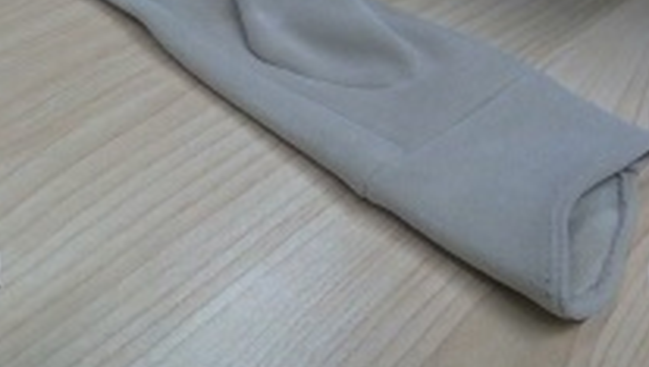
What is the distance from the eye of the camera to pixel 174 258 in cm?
16.7

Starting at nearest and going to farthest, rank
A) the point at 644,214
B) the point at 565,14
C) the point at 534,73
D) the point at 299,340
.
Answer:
the point at 299,340 < the point at 644,214 < the point at 534,73 < the point at 565,14

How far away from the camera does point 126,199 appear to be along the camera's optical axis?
0.593ft

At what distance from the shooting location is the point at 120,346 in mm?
147

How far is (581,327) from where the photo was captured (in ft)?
0.547

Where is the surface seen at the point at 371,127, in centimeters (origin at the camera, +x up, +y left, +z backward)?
(1.8, -1.4, -21.4)

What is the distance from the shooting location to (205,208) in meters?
0.181

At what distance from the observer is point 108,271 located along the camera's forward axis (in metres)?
0.162

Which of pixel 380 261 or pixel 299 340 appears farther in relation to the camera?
pixel 380 261

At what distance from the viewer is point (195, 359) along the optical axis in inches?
5.81

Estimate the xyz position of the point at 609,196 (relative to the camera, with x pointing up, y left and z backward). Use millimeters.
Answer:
(-3, -80, -202)

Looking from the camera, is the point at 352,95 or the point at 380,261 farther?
the point at 352,95

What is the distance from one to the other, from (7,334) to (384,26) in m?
0.160

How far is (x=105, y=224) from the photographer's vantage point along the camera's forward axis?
17.3 centimetres

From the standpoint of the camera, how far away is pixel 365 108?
0.727ft

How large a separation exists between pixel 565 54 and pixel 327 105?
0.100 metres

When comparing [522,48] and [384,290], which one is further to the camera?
[522,48]

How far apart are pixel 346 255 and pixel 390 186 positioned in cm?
2.8

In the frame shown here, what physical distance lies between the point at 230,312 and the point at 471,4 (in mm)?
183

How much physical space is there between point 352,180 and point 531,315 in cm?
5.8

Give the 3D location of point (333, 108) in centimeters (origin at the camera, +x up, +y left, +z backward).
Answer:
(2.4, -0.3, -21.9)

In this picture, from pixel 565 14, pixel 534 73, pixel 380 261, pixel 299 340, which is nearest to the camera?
pixel 299 340

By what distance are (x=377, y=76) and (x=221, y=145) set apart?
0.215 ft
